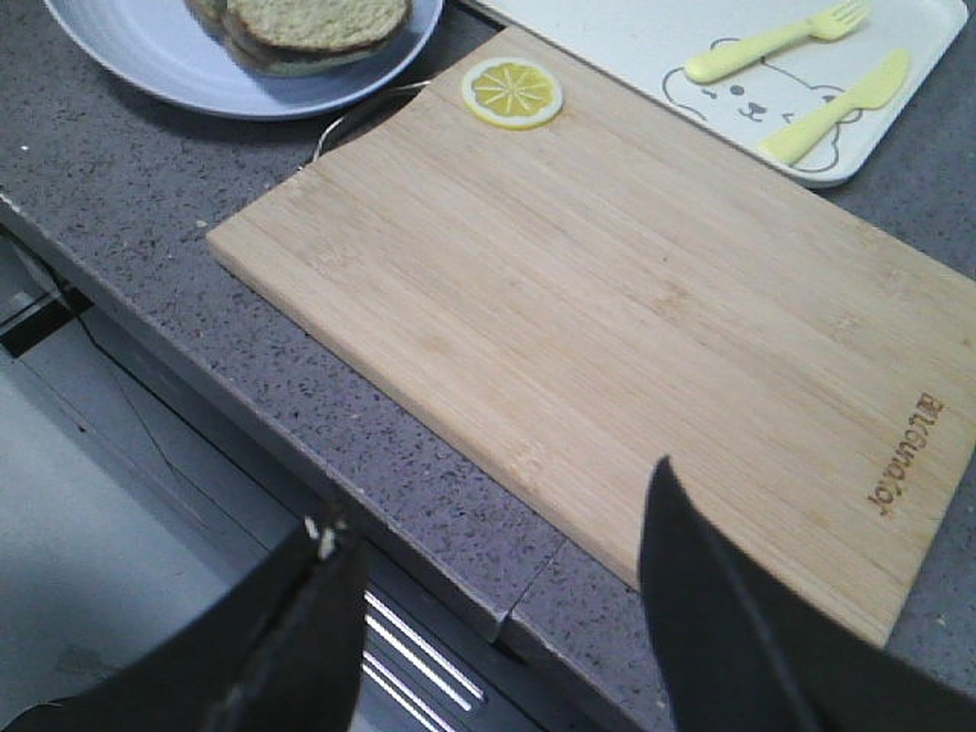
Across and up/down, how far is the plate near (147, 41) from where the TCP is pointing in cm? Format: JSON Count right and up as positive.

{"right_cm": -20.4, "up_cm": 8.3}

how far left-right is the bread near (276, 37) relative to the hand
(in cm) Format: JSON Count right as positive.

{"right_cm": -12.3}

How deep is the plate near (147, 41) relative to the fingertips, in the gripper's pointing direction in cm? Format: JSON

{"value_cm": 38.2}

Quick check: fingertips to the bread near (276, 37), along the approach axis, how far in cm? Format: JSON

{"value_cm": 36.4}

